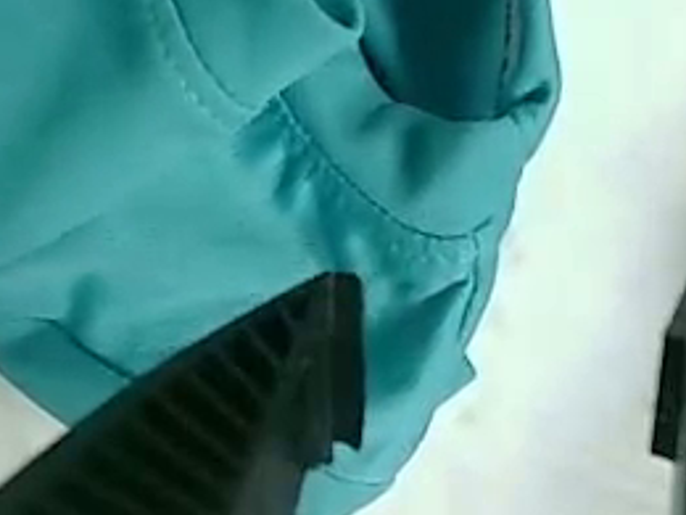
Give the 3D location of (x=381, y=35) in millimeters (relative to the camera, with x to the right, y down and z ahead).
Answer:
(7, -40, 214)

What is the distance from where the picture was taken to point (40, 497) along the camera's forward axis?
0.323 feet

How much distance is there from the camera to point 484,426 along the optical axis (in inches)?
9.13

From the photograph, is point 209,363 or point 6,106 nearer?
point 209,363

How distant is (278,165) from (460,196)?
0.111 ft

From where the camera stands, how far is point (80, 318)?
0.740 feet

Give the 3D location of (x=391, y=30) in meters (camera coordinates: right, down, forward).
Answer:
(0.009, -0.041, 0.213)

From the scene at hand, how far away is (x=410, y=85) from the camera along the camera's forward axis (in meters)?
0.215

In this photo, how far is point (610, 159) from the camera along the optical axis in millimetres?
218

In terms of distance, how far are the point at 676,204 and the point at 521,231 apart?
30mm

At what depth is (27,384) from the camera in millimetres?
232

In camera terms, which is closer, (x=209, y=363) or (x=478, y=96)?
(x=209, y=363)

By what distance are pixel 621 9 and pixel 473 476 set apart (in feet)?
0.309

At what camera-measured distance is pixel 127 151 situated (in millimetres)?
196

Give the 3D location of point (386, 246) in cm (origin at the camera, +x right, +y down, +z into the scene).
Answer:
(0.8, -0.2, 21.7)

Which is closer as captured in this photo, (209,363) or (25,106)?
(209,363)

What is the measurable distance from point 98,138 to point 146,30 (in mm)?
19

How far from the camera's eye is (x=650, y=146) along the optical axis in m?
0.217

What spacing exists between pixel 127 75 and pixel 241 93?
1.8cm

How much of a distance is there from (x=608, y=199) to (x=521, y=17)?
39mm

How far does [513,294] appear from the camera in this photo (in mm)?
225
